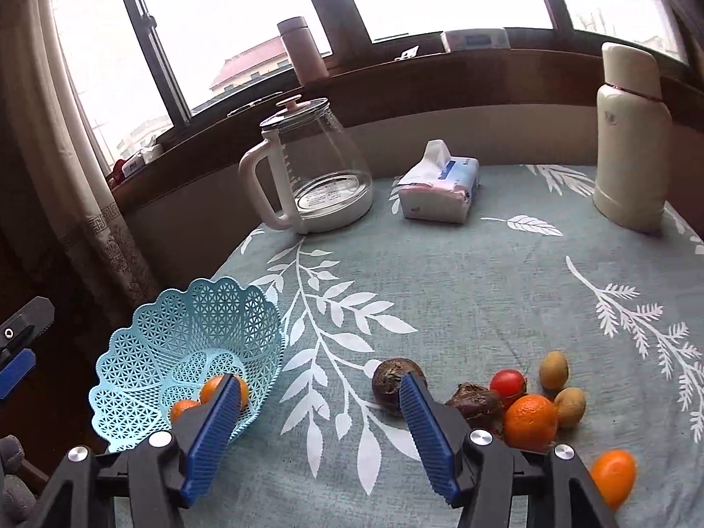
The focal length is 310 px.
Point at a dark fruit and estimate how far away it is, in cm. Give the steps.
Pixel: (390, 371)
Endpoints: (378, 404), (414, 362)
Size in the image = sqrt((414 - 378)**2 + (404 - 362)**2) = 55 px
True size ~ 4.1 cm
Depth = focal length * true size / size in the image = 310 * 4.1 / 55 = 23.1 cm
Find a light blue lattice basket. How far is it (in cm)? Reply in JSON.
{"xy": [205, 330], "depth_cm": 33.2}
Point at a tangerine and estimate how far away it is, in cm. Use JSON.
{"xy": [531, 418], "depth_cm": 14.1}
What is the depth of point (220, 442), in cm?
8.8
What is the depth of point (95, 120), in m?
0.838
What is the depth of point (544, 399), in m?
0.146
